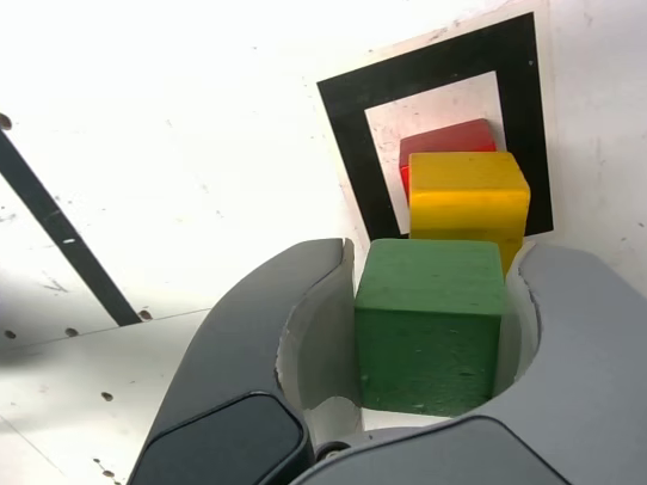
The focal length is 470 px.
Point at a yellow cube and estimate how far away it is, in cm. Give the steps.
Location: (467, 194)
Opposite edges: (411, 212), (527, 212)
Size in pixels = 527 − 411 = 116 px
True size ≈ 3.9 cm
Distance from the camera = focal length × true size ÷ size in pixels = 470 × 3.9 ÷ 116 = 15.8 cm
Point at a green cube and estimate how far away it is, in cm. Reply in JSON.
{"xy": [430, 301], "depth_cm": 11.8}
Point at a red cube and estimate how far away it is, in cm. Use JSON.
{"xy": [469, 136], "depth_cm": 21.5}
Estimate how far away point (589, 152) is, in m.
0.22
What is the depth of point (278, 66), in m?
0.21
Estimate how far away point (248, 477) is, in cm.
6.2
